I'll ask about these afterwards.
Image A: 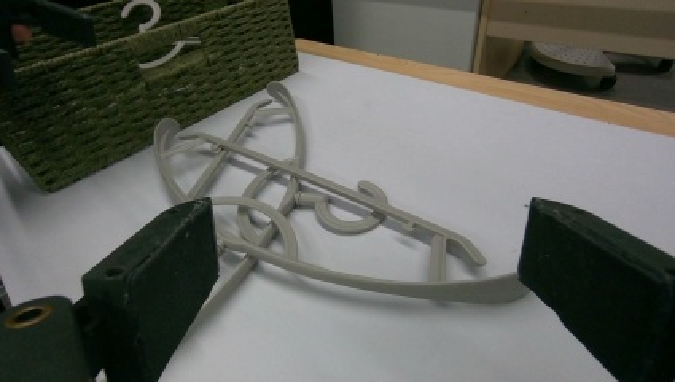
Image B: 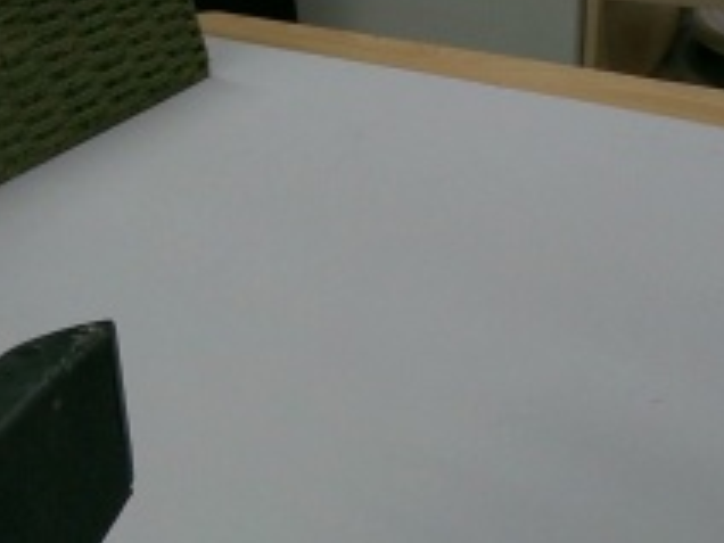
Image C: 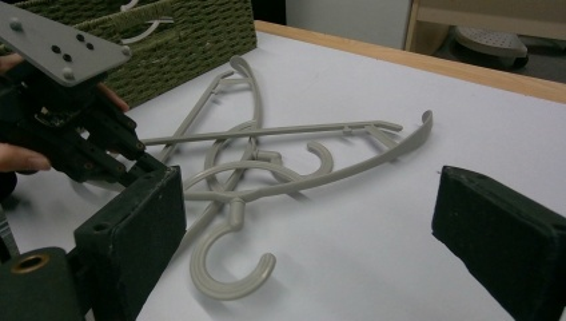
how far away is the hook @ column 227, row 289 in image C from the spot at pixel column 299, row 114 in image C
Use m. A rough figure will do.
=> It's about 0.23 meters.
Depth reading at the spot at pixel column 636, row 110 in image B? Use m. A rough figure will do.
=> The camera is 0.47 meters from the spot at pixel column 636, row 110 in image B.
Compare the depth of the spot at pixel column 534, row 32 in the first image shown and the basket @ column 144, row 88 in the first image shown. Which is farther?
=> My answer is the spot at pixel column 534, row 32 in the first image shown.
